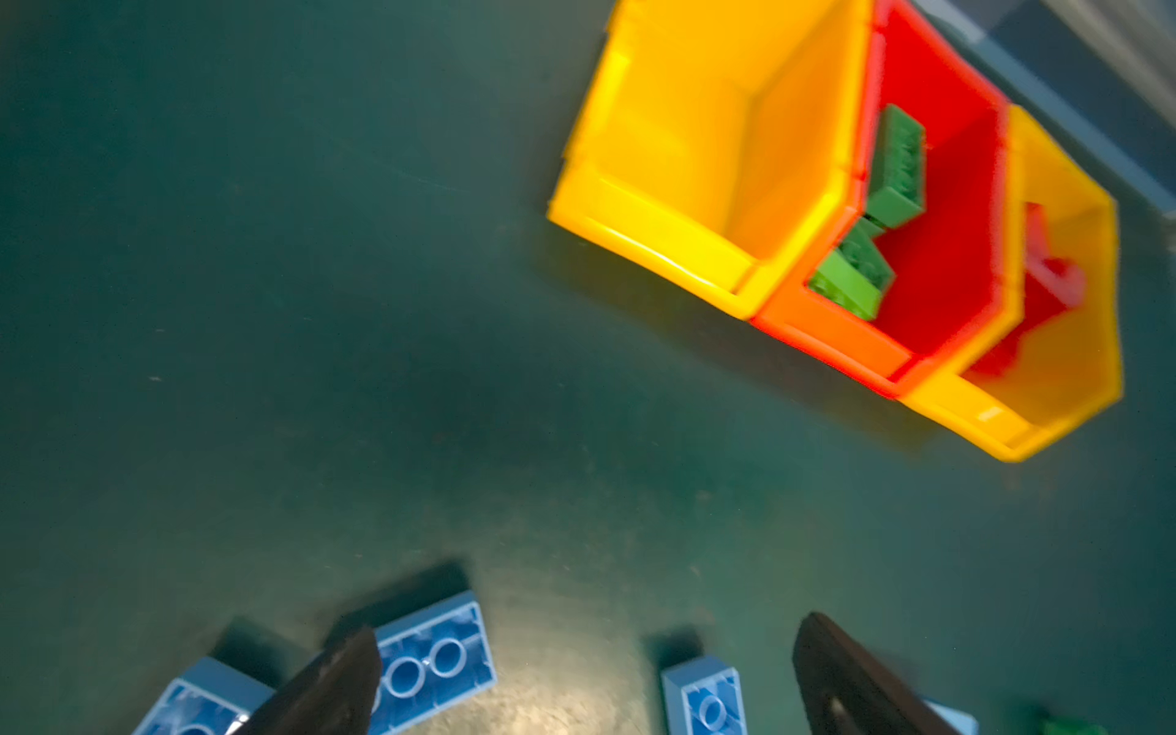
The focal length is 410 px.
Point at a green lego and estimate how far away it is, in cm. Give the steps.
Location: (896, 203)
Endpoints: (893, 228), (908, 115)
Apparent size = √((908 - 893)² + (228 - 115)²) = 114 px
Physical size ≈ 7.1 cm
Distance = focal length × physical size / apparent size = 410 × 7.1 / 114 = 25.5 cm
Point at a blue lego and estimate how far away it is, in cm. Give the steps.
Location: (700, 685)
Endpoints: (665, 704), (740, 693)
Apparent size = √((740 - 665)² + (704 - 693)²) = 76 px
Physical size ≈ 3.8 cm
Distance = focal length × physical size / apparent size = 410 × 3.8 / 76 = 20.5 cm
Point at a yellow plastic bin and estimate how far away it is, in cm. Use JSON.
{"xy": [712, 169], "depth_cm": 26.6}
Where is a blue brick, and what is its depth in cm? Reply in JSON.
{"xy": [210, 700], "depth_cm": 13.8}
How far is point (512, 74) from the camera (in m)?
0.23
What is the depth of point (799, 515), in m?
0.26
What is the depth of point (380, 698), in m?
0.15
